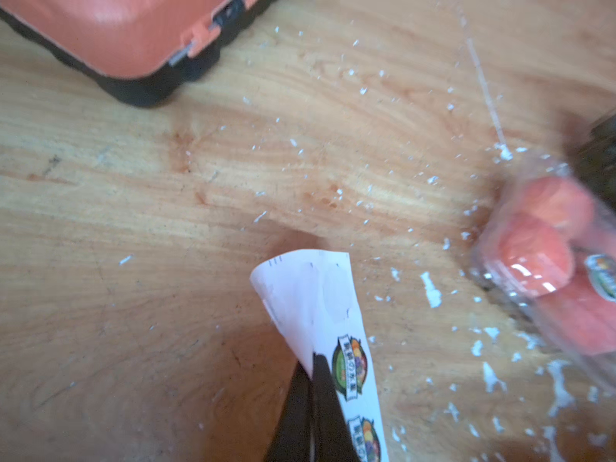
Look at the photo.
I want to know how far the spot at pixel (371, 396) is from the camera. 11.4 centimeters
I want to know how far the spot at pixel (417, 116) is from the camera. 20.5 centimeters
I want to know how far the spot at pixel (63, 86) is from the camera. 14.1 centimeters
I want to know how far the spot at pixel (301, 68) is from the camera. 18.9 centimeters
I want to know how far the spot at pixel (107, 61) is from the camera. 10.8 centimeters
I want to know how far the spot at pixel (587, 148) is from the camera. 22.3 centimeters
